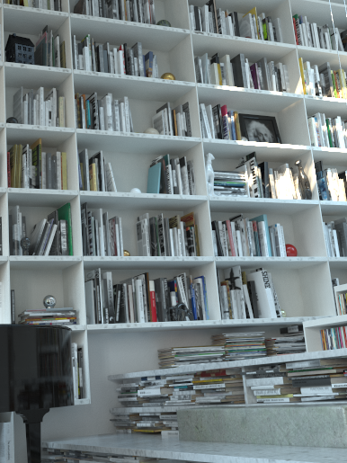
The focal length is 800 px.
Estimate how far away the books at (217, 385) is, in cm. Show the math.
Edge pixels: (193, 385), (242, 383)
True size ≈ 22.7 cm
Apparent size = √((242 - 193)² + (385 - 383)²) = 49 px
Distance from the camera = focal length · true size / apparent size = 800 · 22.7 / 49 = 370.6 cm
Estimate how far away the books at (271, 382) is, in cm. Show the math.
Edge pixels: (245, 382), (289, 380)
True size ≈ 18.3 cm
Apparent size = √((289 - 245)² + (382 - 380)²) = 44 px
Distance from the camera = focal length · true size / apparent size = 800 · 18.3 / 44 = 332.7 cm
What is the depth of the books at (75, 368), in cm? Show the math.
Edge pixels: (73, 342), (76, 400)
True size ≈ 30.5 cm
Apparent size = √((76 - 73)² + (400 - 342)²) = 58 px
Distance from the camera = focal length · true size / apparent size = 800 · 30.5 / 58 = 420.7 cm
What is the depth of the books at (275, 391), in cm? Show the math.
Edge pixels: (252, 391), (299, 389)
True size ≈ 19.3 cm
Apparent size = √((299 - 252)² + (391 - 389)²) = 47 px
Distance from the camera = focal length · true size / apparent size = 800 · 19.3 / 47 = 328.5 cm
